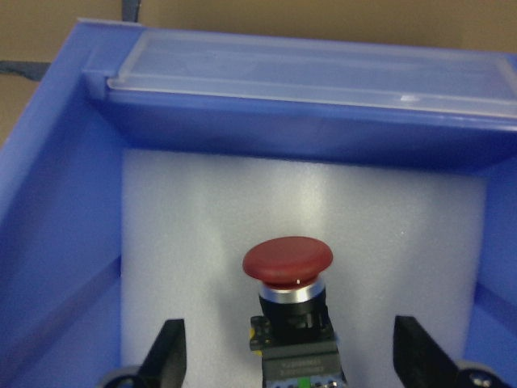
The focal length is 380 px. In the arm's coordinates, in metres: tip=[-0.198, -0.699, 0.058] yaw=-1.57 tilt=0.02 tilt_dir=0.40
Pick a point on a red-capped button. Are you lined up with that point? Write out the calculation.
Red-capped button: pixel (284, 262)
Spot straight below the gripper: (287, 329)
Offset right in the image ≈ -0.001 m
Offset up in the image ≈ 0.029 m
Image right, in the arm's axes = (cos(yaw), sin(yaw)) = (cos(-1.57), sin(-1.57)) = (0.001, -1.000)
Image up, in the arm's axes = (-sin(yaw), cos(yaw)) = (1.000, 0.001)
Move = offset right * image right + offset up * image up = -0.001 * (0.001, -1.000) + 0.029 * (1.000, 0.001) = (0.029, 0.001) m
New position = tip + move = (-0.198, -0.699) + (0.029, 0.001) = (-0.169, -0.698) m
Length of the move = sqrt(0.029^2 + 0.001^2) = 0.029 m
Lined up (within 0.02 m)? 0.029 >= 0.02, so no
